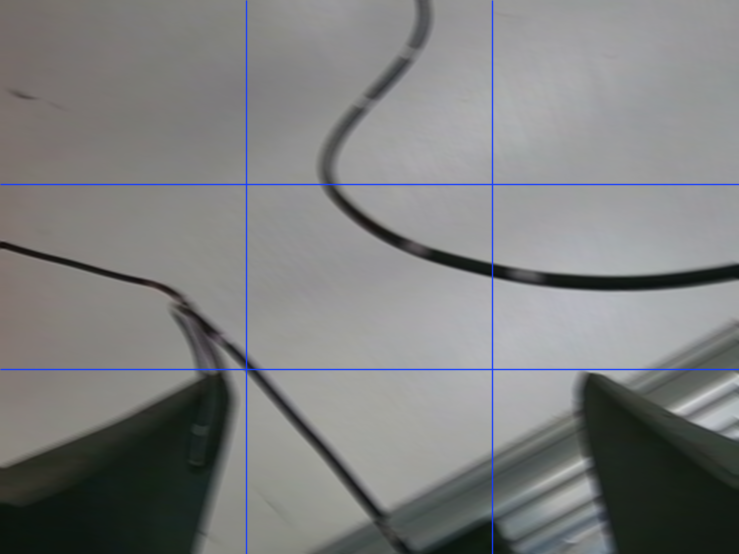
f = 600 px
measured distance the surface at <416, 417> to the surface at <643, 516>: 8 inches.
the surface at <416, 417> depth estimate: 12 inches.
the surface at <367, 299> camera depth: 11 inches.
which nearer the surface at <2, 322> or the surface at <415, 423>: The surface at <2, 322>.
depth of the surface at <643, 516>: 4 inches.
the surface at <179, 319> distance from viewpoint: 10 inches.
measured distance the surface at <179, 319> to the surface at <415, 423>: 5 inches.
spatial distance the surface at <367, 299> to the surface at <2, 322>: 6 inches.
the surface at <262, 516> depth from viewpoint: 13 inches.
